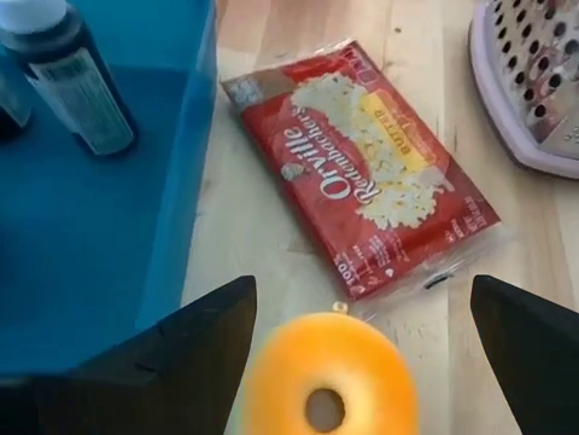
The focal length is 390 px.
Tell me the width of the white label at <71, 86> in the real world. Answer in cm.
About 2.8 cm
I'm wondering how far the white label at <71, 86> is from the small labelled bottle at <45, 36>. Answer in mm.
About 24 mm
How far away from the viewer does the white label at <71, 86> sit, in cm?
About 17.6 cm
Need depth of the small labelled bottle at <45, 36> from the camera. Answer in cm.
About 15.6 cm
